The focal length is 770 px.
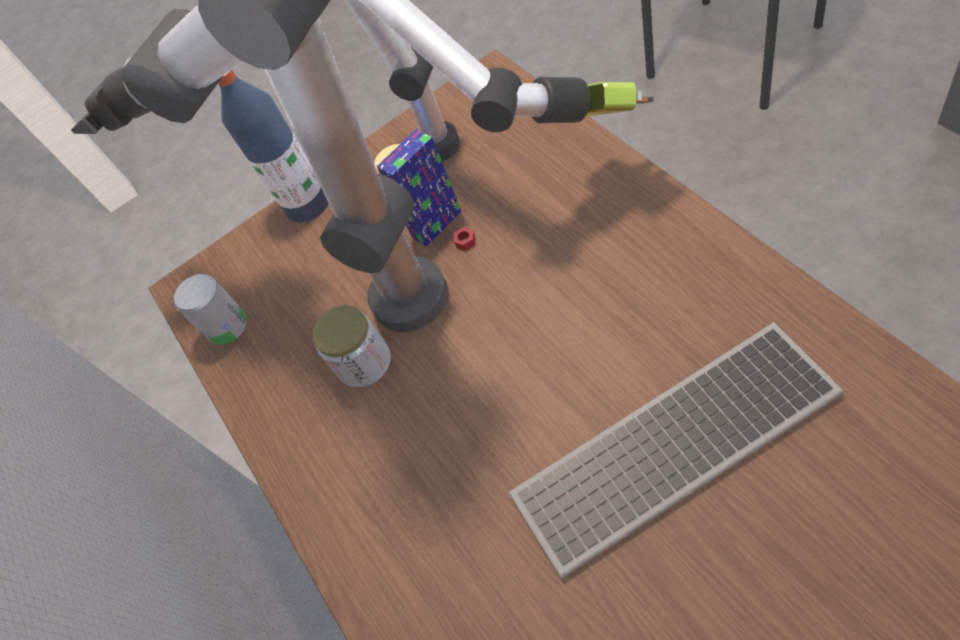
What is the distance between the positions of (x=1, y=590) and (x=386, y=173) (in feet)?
2.345

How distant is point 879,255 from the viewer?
1.957 m

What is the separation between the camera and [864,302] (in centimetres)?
190.0

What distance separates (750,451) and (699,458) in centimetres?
6.4

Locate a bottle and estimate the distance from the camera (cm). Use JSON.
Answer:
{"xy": [271, 148], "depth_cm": 124.9}

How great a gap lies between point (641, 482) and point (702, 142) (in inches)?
61.75

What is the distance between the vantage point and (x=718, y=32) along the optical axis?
8.262ft

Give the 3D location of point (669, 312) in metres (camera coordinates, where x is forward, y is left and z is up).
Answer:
(1.122, -0.277, 0.011)

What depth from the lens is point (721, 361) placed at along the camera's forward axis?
1.047 meters

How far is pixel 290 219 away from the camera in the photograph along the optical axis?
140.6 cm

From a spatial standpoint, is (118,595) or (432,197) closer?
(118,595)

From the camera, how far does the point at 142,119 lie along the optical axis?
3.016 m

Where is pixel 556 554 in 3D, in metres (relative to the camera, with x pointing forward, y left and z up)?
(0.959, -0.096, -0.293)

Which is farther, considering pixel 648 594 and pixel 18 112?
pixel 18 112

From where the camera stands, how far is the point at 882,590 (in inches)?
34.23

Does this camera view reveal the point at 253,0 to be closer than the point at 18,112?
Yes

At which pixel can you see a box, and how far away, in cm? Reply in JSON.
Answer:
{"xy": [422, 185], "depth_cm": 121.1}

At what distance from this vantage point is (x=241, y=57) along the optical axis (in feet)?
2.552

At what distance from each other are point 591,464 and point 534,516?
101 mm
